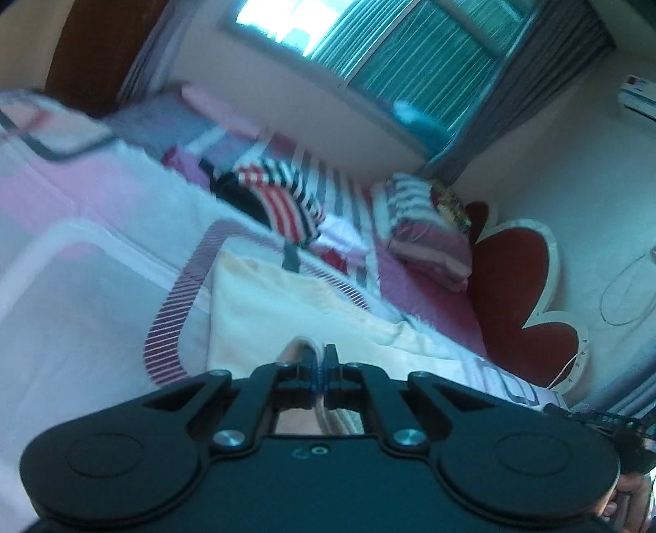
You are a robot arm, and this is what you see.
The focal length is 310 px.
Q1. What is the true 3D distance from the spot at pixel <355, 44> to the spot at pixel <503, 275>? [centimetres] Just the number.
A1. 159

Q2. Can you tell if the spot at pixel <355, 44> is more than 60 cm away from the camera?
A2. Yes.

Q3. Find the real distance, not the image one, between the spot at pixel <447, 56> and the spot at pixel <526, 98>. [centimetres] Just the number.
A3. 58

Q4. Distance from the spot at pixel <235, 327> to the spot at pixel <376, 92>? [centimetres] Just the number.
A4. 183

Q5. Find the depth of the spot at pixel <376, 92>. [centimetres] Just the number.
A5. 161

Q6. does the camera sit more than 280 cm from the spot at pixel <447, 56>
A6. No.

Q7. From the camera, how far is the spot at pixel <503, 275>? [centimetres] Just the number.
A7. 142

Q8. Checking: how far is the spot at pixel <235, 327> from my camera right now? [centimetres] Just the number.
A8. 28

